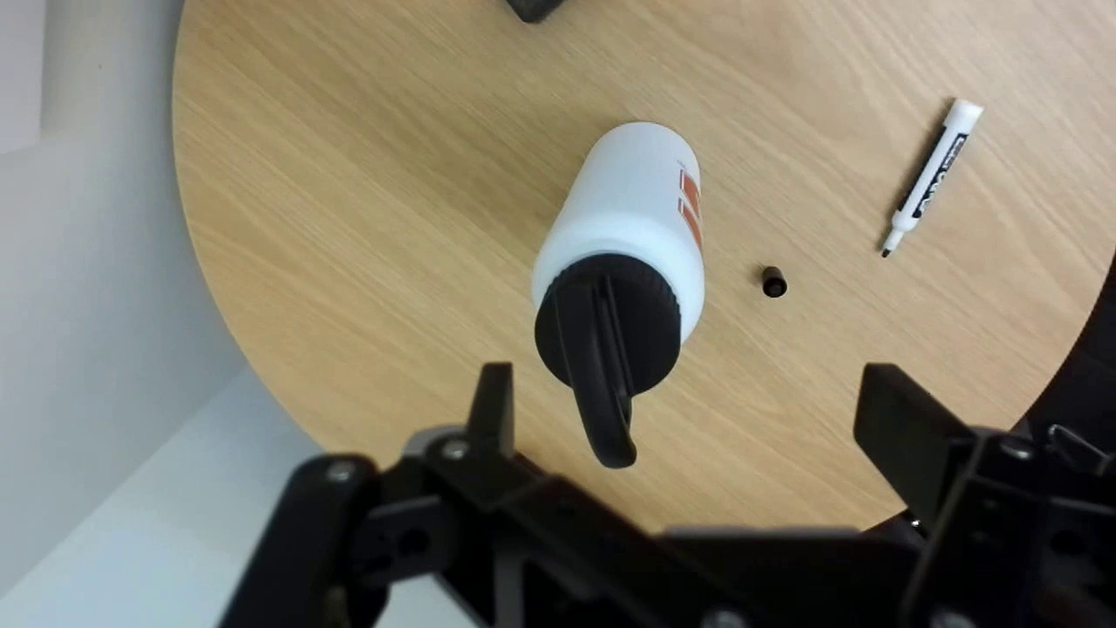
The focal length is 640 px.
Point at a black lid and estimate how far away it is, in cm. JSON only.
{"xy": [610, 317], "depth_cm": 27.6}
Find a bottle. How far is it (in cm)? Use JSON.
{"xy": [617, 282], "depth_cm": 28.1}
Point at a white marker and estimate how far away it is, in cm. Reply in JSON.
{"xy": [962, 116], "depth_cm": 42.9}
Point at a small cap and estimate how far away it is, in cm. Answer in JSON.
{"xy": [772, 276], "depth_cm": 51.4}
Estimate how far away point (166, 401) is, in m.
0.815
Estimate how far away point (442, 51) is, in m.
0.480
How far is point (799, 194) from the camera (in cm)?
48.5
